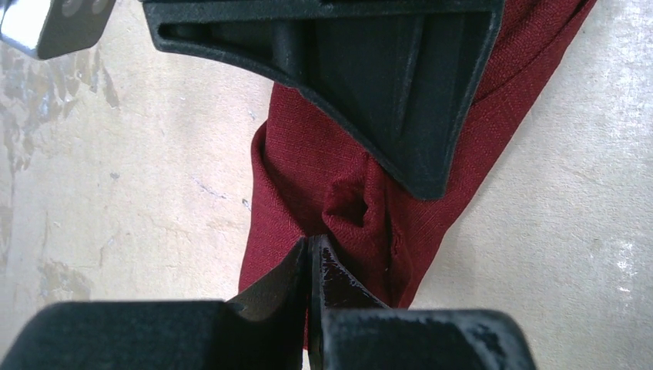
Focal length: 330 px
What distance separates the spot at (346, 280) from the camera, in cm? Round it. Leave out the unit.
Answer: 9
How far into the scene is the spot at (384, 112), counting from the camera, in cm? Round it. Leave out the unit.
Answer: 12
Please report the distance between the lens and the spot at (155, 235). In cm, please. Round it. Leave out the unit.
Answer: 24
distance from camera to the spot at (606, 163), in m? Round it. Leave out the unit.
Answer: 0.13
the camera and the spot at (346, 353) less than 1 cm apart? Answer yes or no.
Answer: No
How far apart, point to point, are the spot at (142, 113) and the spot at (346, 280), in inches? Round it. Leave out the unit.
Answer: 9
